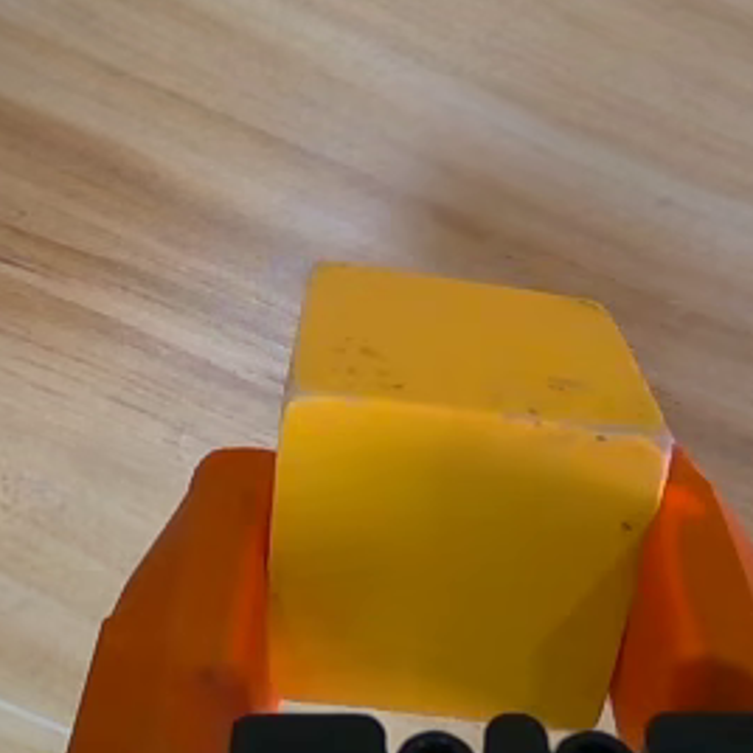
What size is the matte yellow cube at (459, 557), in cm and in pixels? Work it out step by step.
Real size ~ 5.5 cm
Opposite edges: (439, 712), (495, 289)
Size in the image = sqrt((495 - 439)**2 + (712 - 289)**2) = 427 px
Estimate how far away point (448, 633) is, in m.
0.13
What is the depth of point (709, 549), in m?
0.12
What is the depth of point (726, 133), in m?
0.20
